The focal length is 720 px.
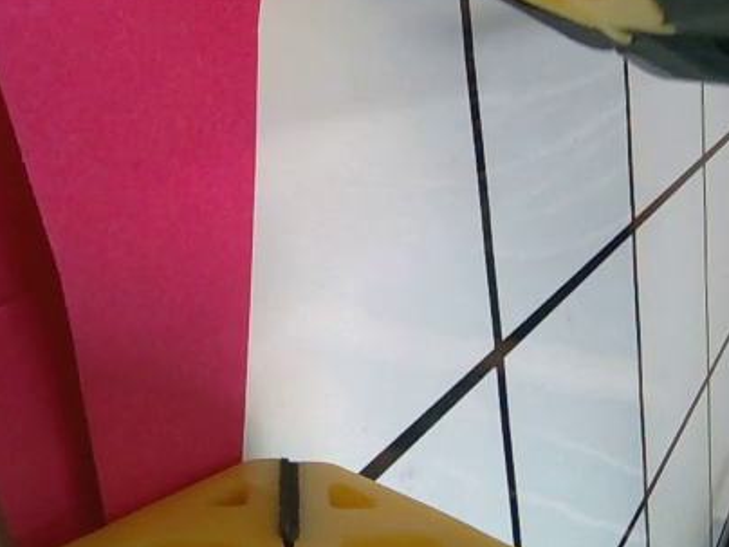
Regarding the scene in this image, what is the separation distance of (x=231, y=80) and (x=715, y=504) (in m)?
0.377

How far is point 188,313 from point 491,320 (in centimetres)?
9.2

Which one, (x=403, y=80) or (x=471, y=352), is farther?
(x=471, y=352)

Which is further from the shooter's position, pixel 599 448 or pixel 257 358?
pixel 599 448

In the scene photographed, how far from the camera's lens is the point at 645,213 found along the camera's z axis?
248mm

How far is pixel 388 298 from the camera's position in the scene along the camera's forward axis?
12.5 centimetres

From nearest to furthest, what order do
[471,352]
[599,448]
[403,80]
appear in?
[403,80]
[471,352]
[599,448]

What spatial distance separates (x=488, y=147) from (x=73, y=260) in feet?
0.337

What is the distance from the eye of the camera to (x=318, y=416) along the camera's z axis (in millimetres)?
111

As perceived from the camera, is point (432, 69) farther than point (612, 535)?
No

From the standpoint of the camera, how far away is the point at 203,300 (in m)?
0.080

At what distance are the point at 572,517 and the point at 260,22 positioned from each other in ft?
0.550

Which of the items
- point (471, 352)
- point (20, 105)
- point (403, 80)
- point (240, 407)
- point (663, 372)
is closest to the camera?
point (20, 105)

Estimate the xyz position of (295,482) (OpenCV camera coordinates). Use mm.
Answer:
(-8, 24, 84)

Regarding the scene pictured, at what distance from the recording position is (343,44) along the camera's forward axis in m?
0.109

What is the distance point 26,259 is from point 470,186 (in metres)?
0.097

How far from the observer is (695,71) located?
96 millimetres

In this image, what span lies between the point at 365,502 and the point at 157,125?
0.155ft

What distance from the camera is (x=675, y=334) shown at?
0.292 m

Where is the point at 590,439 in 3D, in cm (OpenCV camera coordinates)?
(6.4, 4.8, 21.7)

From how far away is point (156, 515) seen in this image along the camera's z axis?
0.075 m

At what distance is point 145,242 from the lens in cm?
7.4

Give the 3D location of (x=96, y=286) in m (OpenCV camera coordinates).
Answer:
(-0.027, 0.001, 0.070)
